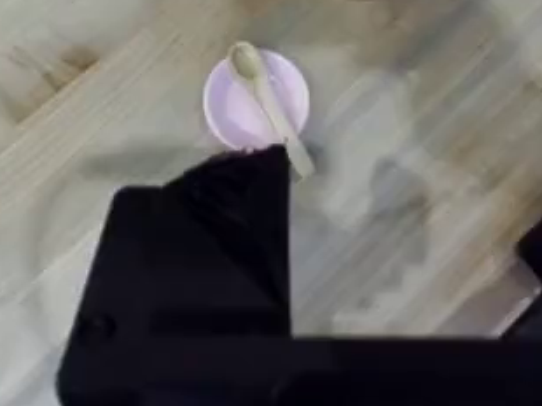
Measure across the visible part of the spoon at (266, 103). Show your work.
True size ~ 10.9 cm
Endpoints: (237, 45), (304, 178)
Size in pixels = sqrt((304 - 237)**2 + (178 - 45)**2) = 149 px
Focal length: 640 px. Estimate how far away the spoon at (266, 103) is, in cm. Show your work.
Distance from the camera = focal length * true size / size in pixels = 640 * 10.9 / 149 = 46.8 cm
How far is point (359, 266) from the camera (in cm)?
48.1
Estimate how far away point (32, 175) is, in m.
0.45
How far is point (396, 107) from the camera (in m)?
0.50
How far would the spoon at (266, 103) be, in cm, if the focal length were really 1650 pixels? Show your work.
Distance from the camera = focal length * true size / size in pixels = 1650 * 10.9 / 149 = 120.7 cm
